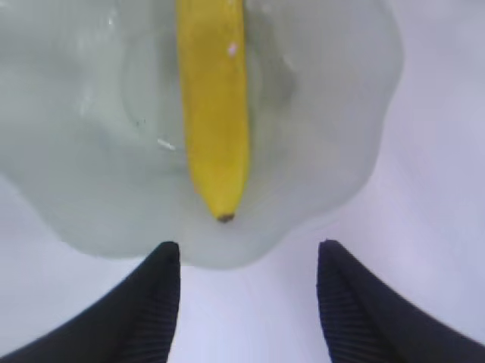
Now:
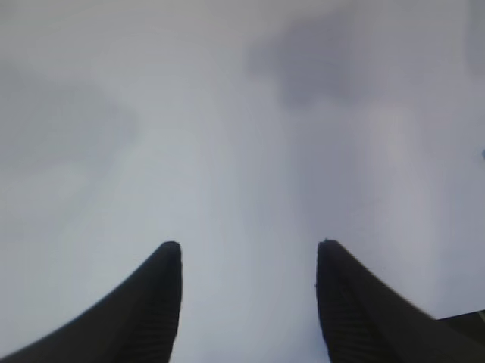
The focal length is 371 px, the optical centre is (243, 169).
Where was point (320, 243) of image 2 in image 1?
on the gripper
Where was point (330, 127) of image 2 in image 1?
out of view
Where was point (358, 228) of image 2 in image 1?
out of view
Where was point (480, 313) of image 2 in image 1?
out of view
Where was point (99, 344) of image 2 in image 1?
on the gripper
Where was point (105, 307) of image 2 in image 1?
on the gripper
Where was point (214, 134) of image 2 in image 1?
out of view
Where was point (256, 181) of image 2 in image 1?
out of view
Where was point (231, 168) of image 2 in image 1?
out of view
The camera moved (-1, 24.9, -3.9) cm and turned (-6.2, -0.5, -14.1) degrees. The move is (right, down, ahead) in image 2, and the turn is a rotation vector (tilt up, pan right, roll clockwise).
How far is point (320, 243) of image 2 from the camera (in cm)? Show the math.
Match in image 1: it moves with the camera, so can't triangulate
Estimated depth ≈ 30.6 cm
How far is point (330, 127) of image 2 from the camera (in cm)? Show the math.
Match in image 1: out of view, so can't triangulate
Estimated depth ≈ 29.8 cm
